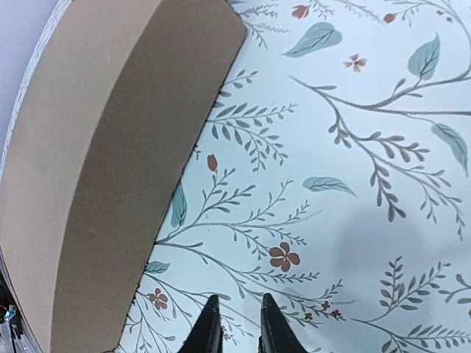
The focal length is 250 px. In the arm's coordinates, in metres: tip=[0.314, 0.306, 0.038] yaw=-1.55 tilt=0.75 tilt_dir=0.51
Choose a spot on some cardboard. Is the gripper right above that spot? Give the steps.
Cardboard: pixel (129, 75)
Spot straight below the gripper: (239, 304)
Gap right in the image ≈ -0.032 m
Gap up in the image ≈ 0.093 m
Image right, in the arm's axes = (cos(yaw), sin(yaw)) = (cos(-1.55), sin(-1.55)) = (0.021, -1.000)
Image up, in the arm's axes = (-sin(yaw), cos(yaw)) = (1.000, 0.021)
Move = gap right * image right + gap up * image up = -0.032 * (0.021, -1.000) + 0.093 * (1.000, 0.021) = (0.092, 0.034) m
Goal = tip + move = (0.314, 0.306) + (0.092, 0.034) = (0.406, 0.340) m
Distance to move = sqrt(0.092^2 + 0.034^2) = 0.098 m
Lined up (within 0.02 m)? 0.098 >= 0.02, so no
